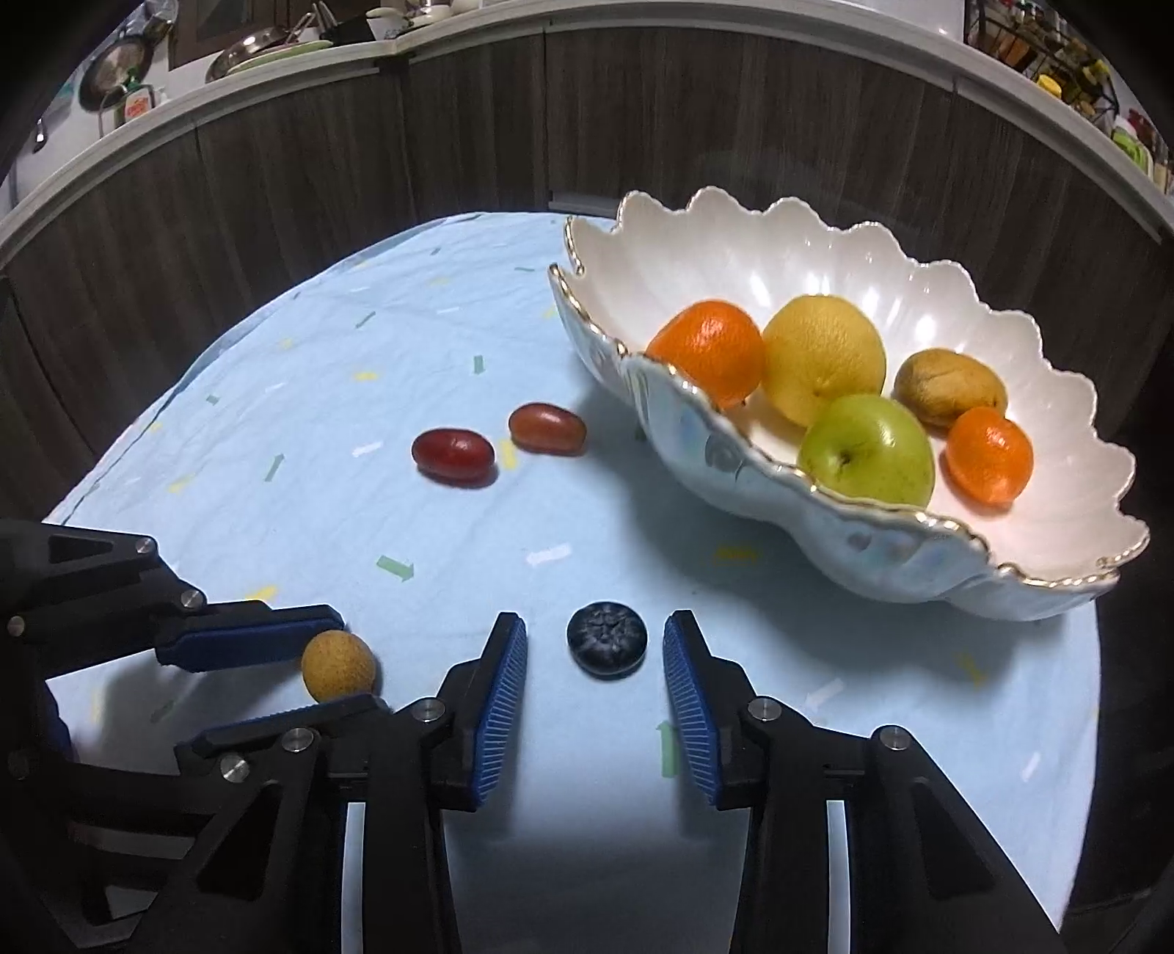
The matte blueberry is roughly 22 mm across.
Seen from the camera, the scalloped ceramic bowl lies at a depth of 87 mm.
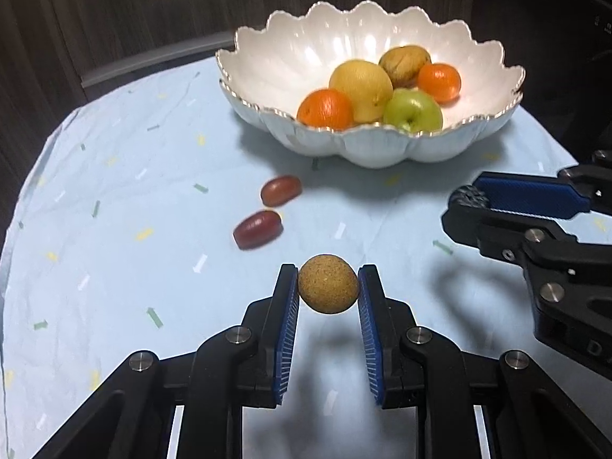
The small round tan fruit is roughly 23 mm across.
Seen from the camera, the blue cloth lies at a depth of 227 mm.
